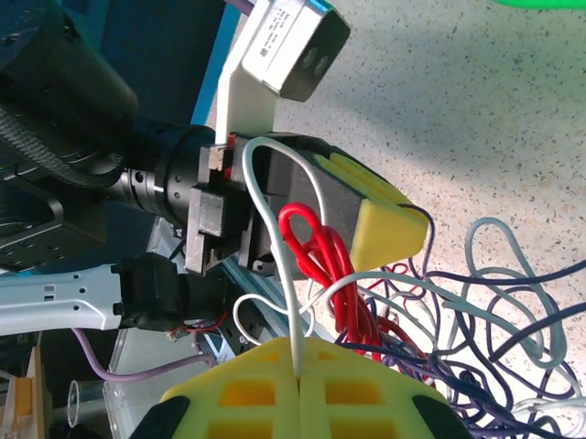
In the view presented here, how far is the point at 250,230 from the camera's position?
17.0 centimetres

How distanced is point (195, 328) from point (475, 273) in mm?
358

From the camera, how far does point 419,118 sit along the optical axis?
1.012 feet

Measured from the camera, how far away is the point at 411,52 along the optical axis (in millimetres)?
321

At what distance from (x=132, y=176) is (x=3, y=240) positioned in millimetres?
82

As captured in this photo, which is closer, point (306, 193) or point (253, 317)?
point (306, 193)

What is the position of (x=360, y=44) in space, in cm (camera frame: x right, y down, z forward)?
(6.8, -18.5, 36.8)

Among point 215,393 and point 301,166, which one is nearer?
point 215,393

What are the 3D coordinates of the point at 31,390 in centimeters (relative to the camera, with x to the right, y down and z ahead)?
(-124.9, 79.9, 168.7)

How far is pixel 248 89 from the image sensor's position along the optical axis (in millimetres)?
165

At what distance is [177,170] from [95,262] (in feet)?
2.102

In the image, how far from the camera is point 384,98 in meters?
0.339

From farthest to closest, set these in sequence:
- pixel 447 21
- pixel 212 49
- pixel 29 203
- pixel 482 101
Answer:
pixel 212 49
pixel 447 21
pixel 482 101
pixel 29 203

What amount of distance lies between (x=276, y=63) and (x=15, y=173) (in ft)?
0.463

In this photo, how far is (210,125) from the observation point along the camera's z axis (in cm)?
60.6

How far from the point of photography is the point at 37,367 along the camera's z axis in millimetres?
1724

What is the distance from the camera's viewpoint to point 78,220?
0.207 meters
